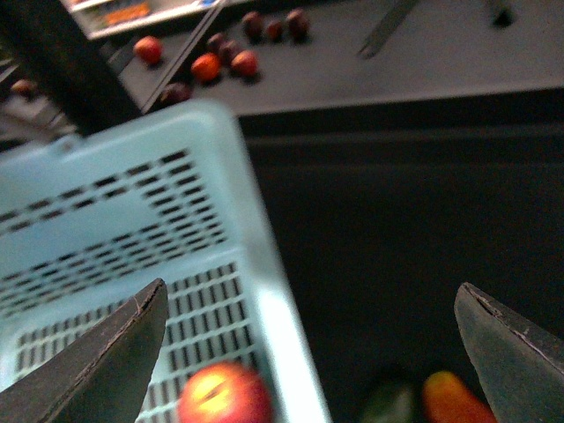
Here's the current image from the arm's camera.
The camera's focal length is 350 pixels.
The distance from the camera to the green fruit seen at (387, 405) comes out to 41 cm.
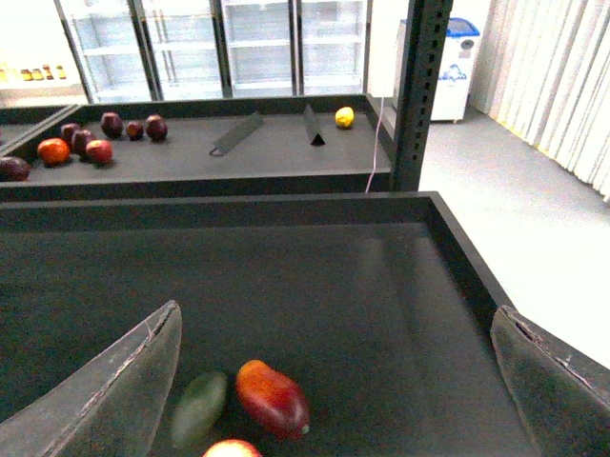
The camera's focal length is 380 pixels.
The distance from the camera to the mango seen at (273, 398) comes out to 46 cm.
